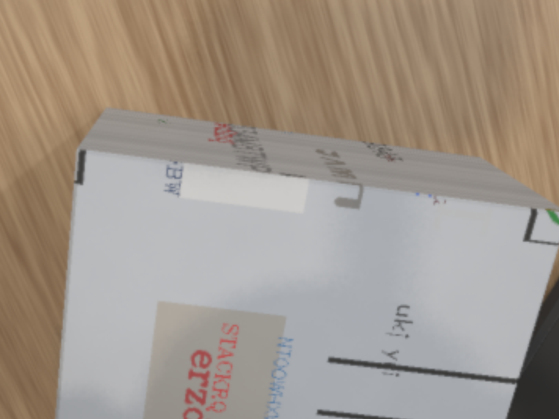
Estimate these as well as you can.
Estimate depth: the point at (x=371, y=242).
around 153 mm
the depth at the point at (x=492, y=416)?
around 168 mm
how far away is the box located at (x=281, y=372) from the camera in this shot
around 160 mm
Say the depth of the point at (x=264, y=61).
around 192 mm
The point at (x=157, y=47) vs the point at (x=350, y=192): how much deeper into the scene is the first?
around 39 mm
